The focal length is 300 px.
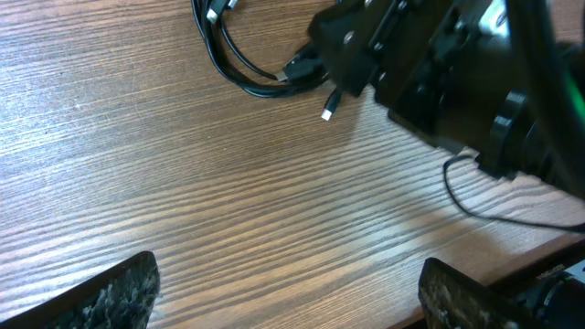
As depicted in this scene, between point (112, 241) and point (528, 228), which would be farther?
point (528, 228)

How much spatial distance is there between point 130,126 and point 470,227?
1.164ft

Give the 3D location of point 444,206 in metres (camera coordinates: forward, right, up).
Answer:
(0.317, 0.163, -0.045)

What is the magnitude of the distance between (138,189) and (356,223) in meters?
0.193

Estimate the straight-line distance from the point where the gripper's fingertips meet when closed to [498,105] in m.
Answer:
0.112

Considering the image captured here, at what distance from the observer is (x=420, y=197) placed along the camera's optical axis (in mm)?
304

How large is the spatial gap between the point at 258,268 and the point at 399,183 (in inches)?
6.22

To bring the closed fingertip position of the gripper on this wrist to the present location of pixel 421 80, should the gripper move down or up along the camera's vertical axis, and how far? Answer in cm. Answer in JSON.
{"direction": "up", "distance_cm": 7.4}

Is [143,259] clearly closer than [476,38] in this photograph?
Yes

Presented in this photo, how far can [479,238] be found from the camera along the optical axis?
1.124 ft

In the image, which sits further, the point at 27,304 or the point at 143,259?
the point at 27,304

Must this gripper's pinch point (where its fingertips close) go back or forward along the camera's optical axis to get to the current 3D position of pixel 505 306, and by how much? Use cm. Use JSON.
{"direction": "back", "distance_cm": 3.2}

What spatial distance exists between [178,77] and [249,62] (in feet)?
0.177

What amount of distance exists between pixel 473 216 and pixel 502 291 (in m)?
0.110

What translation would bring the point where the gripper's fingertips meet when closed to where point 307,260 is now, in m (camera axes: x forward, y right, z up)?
(0.182, 0.014, -0.055)

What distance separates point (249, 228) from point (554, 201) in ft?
1.268

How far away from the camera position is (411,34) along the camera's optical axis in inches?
5.41

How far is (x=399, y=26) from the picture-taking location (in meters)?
0.142

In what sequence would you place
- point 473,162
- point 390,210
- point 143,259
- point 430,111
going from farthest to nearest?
point 473,162
point 390,210
point 430,111
point 143,259

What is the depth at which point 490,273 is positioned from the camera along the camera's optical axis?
36.0cm

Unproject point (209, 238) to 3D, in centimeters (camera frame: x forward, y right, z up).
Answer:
(24.5, -6.9, -6.0)

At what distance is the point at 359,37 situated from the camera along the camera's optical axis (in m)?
0.148

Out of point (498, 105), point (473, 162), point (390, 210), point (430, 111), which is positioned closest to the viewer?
point (498, 105)

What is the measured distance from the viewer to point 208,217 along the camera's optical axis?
242 millimetres

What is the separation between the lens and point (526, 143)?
0.123m

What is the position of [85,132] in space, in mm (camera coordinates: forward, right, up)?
(204, -144, 23)

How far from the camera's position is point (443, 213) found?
0.318 metres
